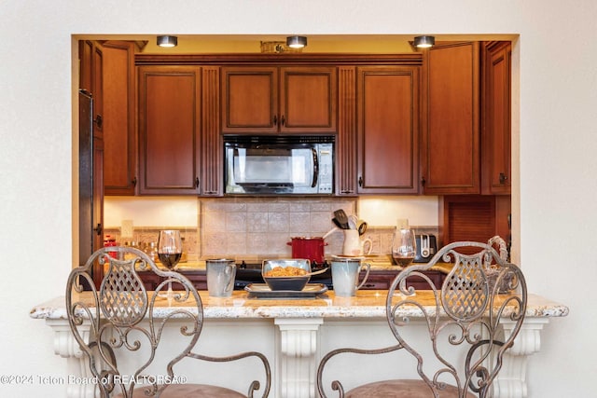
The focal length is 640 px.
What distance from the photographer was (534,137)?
237 cm

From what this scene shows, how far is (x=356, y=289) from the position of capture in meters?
2.28

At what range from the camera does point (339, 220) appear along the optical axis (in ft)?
14.1

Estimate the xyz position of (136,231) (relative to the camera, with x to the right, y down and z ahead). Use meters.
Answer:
(-1.16, 0.23, 4.59)

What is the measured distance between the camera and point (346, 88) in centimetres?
432

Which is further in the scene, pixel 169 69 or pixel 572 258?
pixel 169 69

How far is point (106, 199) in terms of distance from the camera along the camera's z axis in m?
4.59

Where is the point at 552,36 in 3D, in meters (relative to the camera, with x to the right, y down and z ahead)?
(0.94, -0.60, 2.38)

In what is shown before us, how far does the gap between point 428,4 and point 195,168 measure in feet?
7.61

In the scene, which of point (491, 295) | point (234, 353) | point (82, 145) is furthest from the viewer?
point (82, 145)

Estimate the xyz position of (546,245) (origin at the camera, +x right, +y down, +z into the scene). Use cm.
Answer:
(92, 17, 237)

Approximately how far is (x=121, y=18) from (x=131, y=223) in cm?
241

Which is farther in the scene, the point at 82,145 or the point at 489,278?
the point at 82,145

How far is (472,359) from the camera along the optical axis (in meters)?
2.34

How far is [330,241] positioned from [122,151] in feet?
5.18

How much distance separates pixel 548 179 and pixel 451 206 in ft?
6.84

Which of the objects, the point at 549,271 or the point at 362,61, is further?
the point at 362,61

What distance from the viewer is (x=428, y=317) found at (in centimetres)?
188

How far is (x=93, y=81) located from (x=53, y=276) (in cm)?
115

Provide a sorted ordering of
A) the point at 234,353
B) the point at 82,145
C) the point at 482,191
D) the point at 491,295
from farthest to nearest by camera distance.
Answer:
the point at 482,191, the point at 82,145, the point at 234,353, the point at 491,295

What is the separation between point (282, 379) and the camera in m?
2.13

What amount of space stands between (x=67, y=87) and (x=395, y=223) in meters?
2.82

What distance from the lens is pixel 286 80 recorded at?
170 inches
